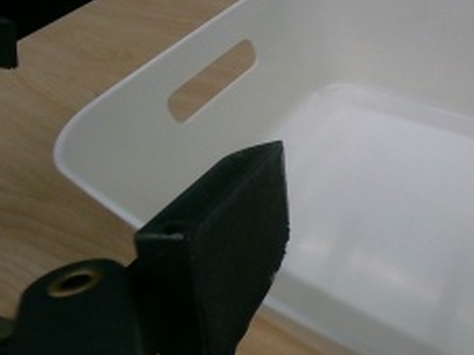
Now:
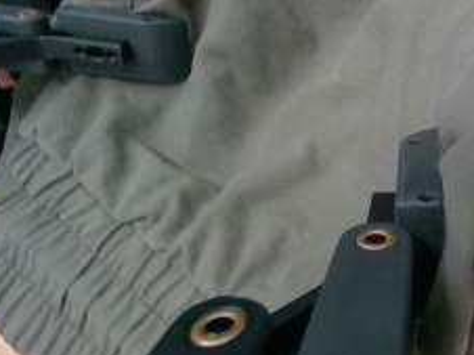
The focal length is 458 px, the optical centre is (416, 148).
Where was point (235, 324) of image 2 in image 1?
on the gripper
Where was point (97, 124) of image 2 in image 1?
out of view
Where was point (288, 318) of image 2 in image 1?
on the gripper
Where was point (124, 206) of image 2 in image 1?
out of view
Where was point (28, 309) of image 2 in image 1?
out of view
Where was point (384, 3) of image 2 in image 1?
out of view
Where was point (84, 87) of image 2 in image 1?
out of view
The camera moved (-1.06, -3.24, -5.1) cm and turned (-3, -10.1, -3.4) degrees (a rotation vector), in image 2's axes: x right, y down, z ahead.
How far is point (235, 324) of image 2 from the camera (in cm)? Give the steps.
Match in image 1: it moves with the camera, so can't triangulate
Depth by eye ≈ 5.5 cm
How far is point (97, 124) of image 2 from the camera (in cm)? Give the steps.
Match in image 1: out of view, so can't triangulate
Depth by eye ≈ 16.3 cm
